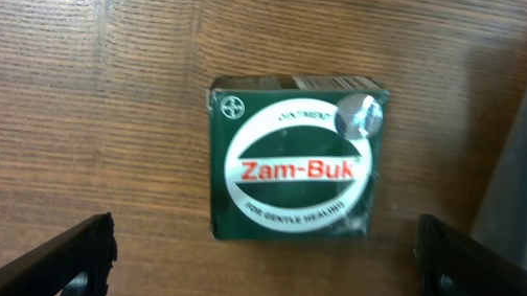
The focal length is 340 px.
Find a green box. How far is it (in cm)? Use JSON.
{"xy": [297, 124], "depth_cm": 12.1}
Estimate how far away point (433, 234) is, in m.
0.085
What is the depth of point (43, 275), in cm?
6.7
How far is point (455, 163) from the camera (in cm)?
16.1
